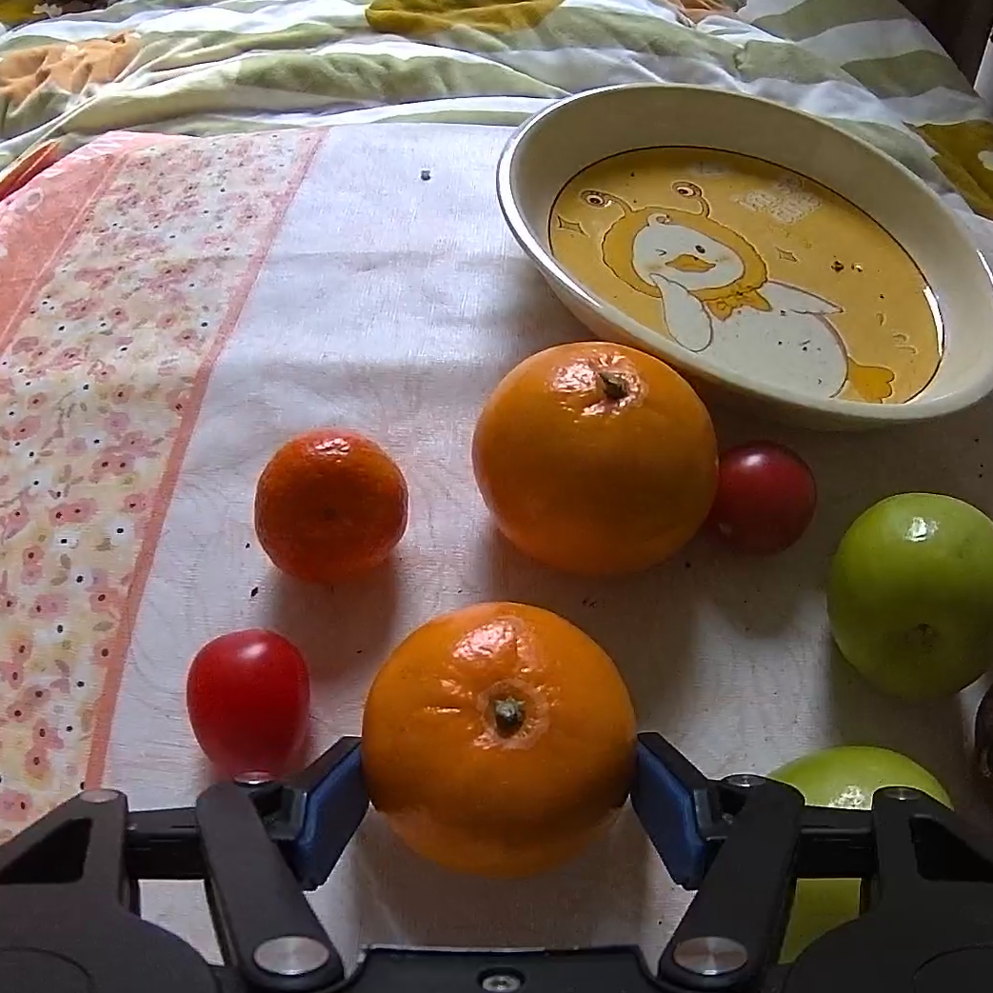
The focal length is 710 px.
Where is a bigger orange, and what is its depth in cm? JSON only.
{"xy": [594, 459], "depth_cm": 15.3}
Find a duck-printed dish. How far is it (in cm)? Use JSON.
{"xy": [971, 266], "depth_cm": 21.7}
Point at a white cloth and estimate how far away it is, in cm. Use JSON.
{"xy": [398, 309], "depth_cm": 22.9}
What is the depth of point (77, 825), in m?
0.08
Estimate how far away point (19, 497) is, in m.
0.20
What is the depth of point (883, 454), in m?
0.21
